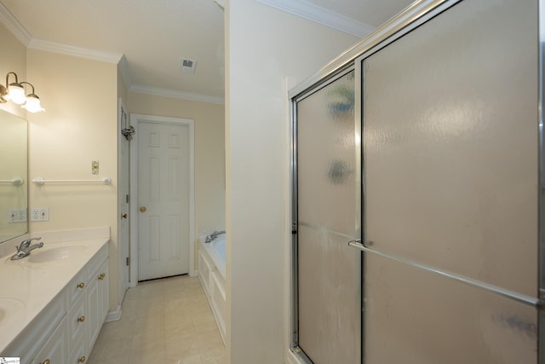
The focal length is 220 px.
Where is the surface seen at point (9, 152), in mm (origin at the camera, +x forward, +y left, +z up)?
(1620, 1945, 221)

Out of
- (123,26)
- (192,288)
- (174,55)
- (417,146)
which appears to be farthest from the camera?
(192,288)

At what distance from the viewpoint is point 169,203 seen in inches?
119

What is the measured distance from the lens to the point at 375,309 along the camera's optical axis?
37.2 inches

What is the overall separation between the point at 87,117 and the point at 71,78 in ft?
1.17

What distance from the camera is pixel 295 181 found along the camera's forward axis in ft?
4.91

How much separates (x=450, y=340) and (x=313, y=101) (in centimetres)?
123

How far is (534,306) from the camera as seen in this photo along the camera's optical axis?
0.53 m

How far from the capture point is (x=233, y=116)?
135cm

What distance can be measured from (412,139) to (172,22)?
1.93 metres

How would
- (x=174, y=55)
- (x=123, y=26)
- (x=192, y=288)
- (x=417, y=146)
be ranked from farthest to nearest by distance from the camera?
(x=192, y=288), (x=174, y=55), (x=123, y=26), (x=417, y=146)

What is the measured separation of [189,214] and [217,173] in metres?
0.69

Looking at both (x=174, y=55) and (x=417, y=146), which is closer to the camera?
(x=417, y=146)

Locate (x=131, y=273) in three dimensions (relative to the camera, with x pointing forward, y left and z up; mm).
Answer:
(2736, 1763, -1140)

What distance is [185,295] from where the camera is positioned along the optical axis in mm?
2578

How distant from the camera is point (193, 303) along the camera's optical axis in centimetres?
240

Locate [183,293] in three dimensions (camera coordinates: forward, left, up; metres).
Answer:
(2.62, 1.06, -1.33)

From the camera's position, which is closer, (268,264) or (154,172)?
(268,264)

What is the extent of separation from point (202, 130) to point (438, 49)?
2.86 m

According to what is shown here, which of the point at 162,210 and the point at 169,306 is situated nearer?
the point at 169,306

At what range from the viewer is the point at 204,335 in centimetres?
192

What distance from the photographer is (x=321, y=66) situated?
64.2 inches

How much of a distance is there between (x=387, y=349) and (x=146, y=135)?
319 cm
